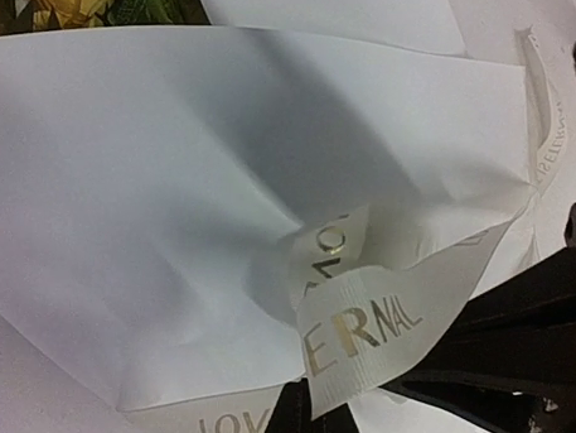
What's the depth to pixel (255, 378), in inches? 6.9 in
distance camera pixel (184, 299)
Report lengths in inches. 6.4 in
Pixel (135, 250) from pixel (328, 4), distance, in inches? 5.4 in
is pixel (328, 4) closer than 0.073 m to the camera nope
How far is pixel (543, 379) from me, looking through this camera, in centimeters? 8.9 cm
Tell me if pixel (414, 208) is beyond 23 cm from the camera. nope
